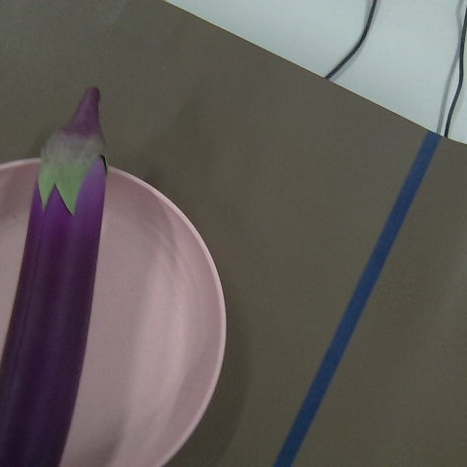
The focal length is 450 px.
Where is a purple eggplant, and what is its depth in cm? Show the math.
Location: (53, 320)
Endpoints: (20, 274), (93, 290)
Apparent size = sqrt((93 - 20)^2 + (290 - 274)^2) = 75 px
True size: about 3.7 cm
Distance from the camera = focal length * true size / apparent size = 450 * 3.7 / 75 = 22.2 cm
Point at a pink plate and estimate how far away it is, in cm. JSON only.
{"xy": [159, 320], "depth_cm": 27.5}
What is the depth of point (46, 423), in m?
0.218
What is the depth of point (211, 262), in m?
0.256
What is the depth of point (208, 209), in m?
0.292
